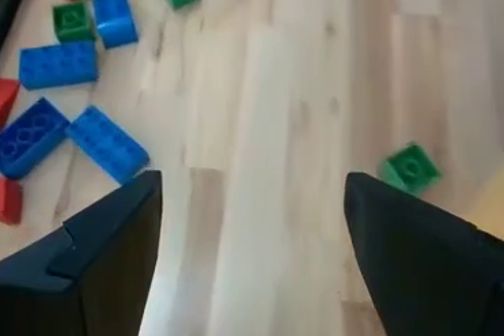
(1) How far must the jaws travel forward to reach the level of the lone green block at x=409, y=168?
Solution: 200 mm
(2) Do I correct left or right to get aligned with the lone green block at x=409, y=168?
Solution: right
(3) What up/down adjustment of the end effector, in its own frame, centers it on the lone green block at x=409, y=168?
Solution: 97 mm down
